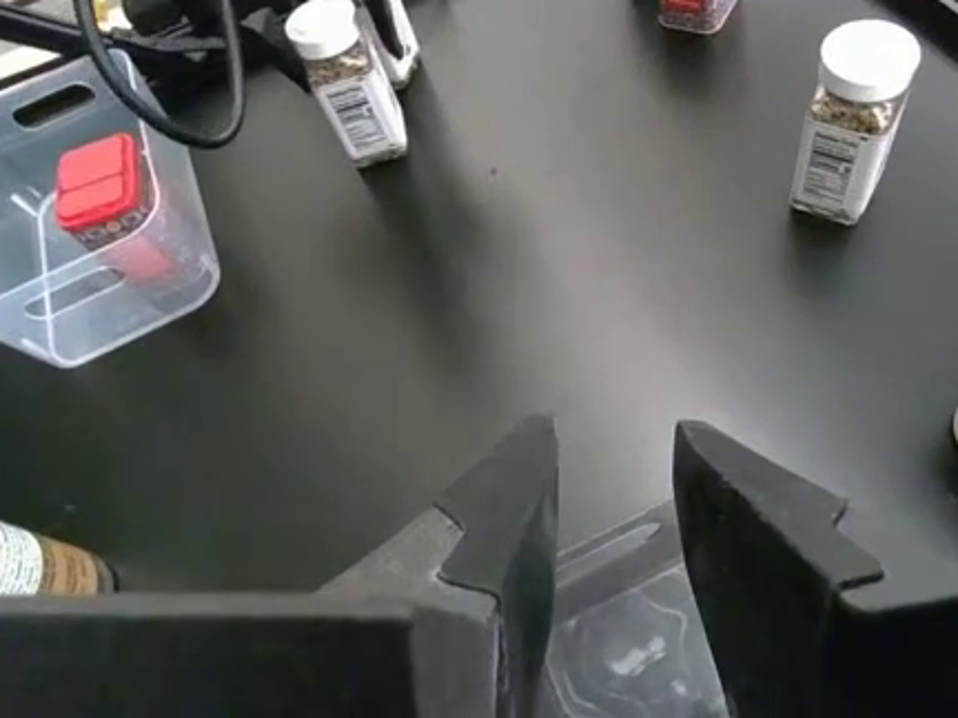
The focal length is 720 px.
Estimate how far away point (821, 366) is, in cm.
38.4
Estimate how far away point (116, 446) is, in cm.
43.4
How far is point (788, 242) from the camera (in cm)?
42.7
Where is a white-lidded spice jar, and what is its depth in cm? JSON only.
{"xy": [872, 52], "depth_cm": 34.6}
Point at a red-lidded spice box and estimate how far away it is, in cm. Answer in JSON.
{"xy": [688, 9], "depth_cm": 52.6}
